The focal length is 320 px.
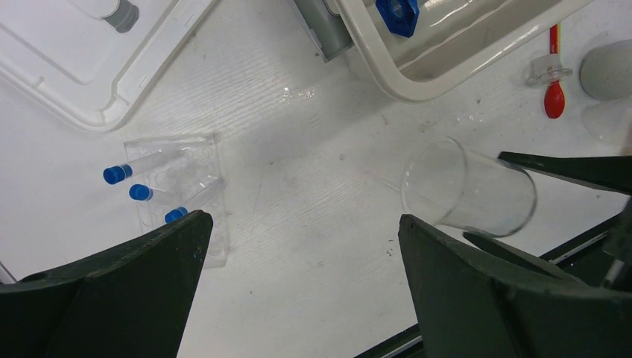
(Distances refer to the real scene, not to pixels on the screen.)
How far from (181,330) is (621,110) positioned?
510 mm

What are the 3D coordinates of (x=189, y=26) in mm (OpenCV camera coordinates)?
(-118, -148, 302)

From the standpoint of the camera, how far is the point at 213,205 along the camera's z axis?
0.347 m

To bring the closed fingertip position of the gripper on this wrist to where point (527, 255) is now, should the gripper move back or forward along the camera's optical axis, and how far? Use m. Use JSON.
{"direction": "forward", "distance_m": 0.058}

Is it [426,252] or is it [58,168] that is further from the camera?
[58,168]

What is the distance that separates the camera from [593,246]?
16.64 inches

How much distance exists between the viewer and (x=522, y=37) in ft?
0.670

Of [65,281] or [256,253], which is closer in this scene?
[65,281]

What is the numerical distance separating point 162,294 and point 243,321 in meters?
0.307

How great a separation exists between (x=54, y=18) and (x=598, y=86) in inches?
21.97

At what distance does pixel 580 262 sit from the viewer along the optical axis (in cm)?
42.5

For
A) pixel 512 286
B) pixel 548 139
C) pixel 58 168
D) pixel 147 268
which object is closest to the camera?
pixel 512 286

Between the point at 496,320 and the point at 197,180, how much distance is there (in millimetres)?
317

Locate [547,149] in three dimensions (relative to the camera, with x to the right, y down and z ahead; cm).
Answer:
(28.0, -4.0, 38.3)

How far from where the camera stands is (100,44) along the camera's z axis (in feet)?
0.977

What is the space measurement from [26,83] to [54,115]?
0.033 meters

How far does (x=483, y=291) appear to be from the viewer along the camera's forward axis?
7.4cm

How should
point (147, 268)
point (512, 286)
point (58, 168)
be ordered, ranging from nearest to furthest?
point (512, 286) → point (147, 268) → point (58, 168)

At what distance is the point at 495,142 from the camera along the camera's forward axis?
0.372 m

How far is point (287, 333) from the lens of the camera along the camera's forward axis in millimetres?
392

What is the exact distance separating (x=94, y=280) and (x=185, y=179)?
27.9 cm

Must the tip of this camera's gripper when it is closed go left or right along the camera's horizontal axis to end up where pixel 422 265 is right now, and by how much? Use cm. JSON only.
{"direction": "right", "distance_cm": 4.4}

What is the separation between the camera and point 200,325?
1.232 feet

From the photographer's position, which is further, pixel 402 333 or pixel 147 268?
pixel 402 333

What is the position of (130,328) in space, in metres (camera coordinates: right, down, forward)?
(-0.050, 0.039, 0.086)

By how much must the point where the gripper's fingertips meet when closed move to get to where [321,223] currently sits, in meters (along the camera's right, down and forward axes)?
(0.013, 0.029, 0.218)

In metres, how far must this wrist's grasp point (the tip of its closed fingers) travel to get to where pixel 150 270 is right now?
0.070
